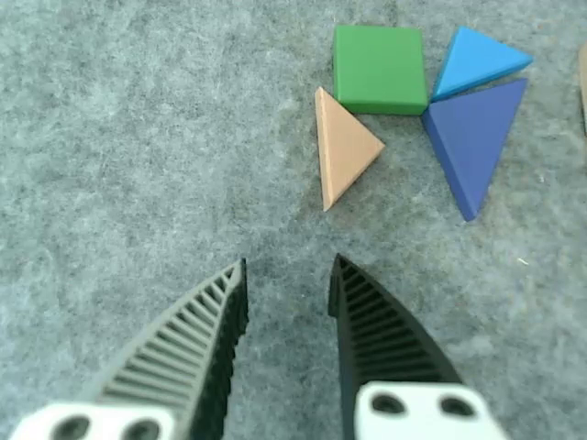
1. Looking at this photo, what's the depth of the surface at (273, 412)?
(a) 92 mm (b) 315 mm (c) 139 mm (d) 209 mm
(c)
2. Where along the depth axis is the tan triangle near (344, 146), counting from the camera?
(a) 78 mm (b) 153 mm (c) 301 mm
(b)
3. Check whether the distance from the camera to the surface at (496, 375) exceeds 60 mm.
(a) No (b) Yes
(b)
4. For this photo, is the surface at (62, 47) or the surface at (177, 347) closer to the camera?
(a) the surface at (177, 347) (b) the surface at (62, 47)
(a)
